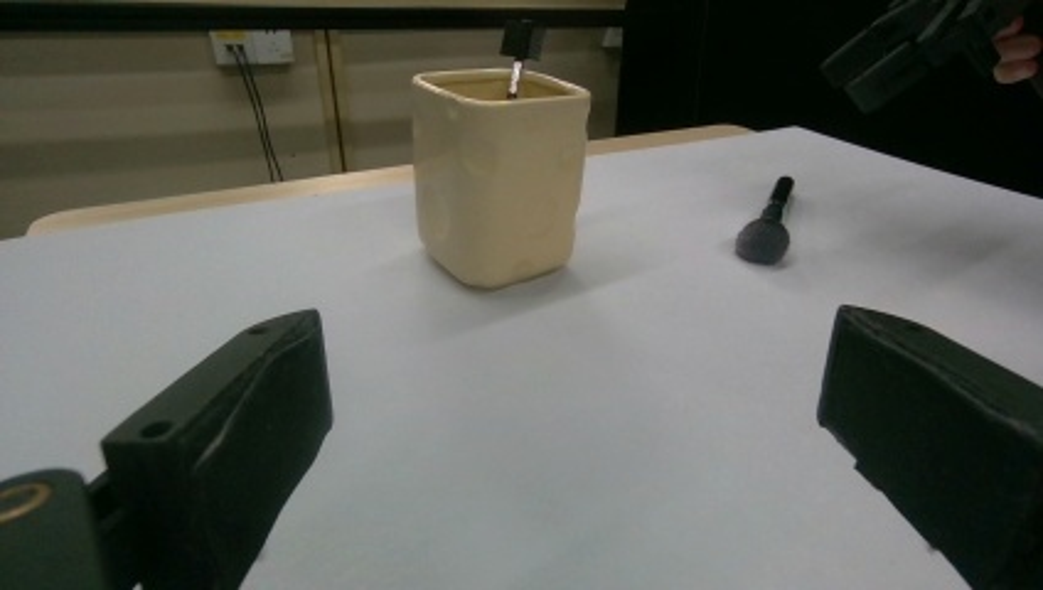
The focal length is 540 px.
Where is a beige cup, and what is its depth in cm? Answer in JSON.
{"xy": [498, 146], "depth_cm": 26.4}
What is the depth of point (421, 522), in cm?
18.7
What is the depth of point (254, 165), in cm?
136.3
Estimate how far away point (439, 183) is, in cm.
29.3
